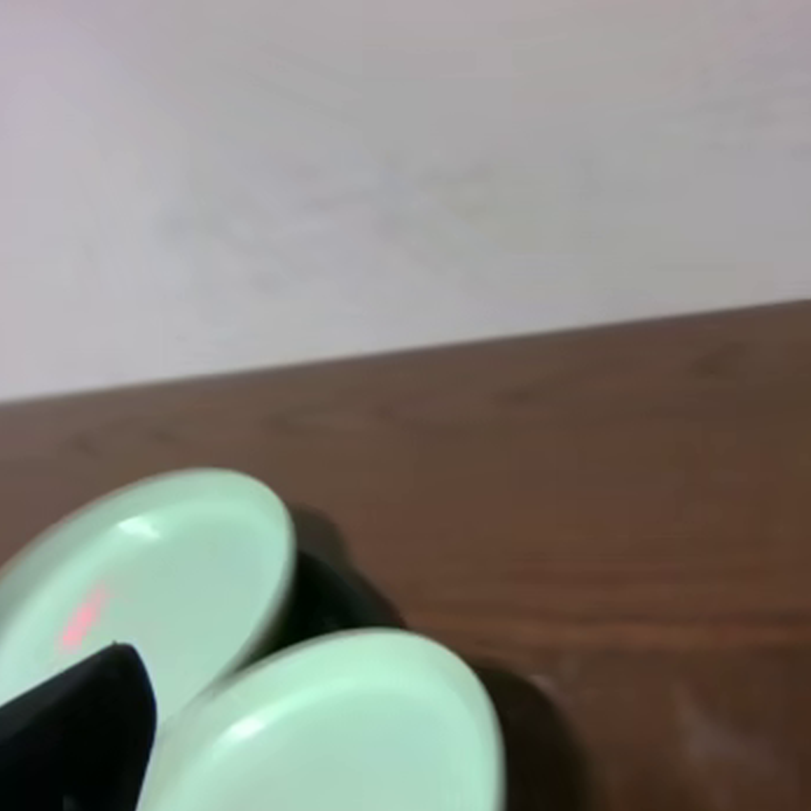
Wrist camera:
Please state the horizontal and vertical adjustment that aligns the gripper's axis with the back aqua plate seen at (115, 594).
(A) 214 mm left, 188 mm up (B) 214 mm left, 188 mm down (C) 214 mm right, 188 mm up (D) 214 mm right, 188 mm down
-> B
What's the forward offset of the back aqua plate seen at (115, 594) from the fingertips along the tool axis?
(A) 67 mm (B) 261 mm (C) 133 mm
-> B
